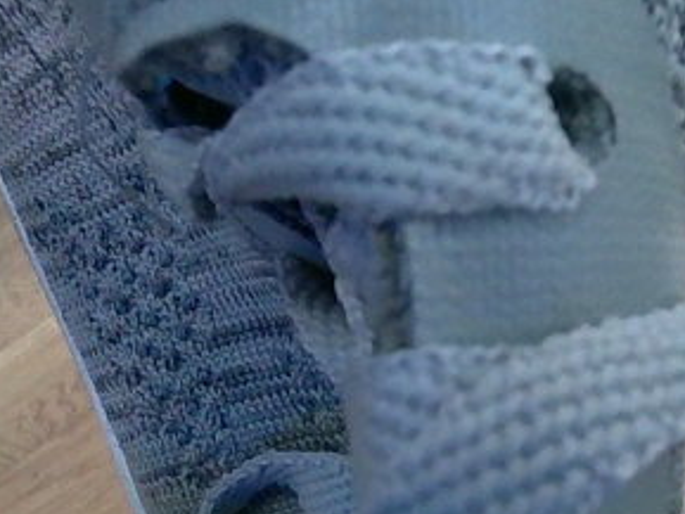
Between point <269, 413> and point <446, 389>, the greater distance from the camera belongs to point <269, 413>.
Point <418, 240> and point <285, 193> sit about 1.0 cm from each other.
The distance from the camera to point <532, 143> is 6.2 cm.
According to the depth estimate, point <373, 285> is 6.3 cm from the camera.
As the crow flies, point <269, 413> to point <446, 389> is 4.7 cm.
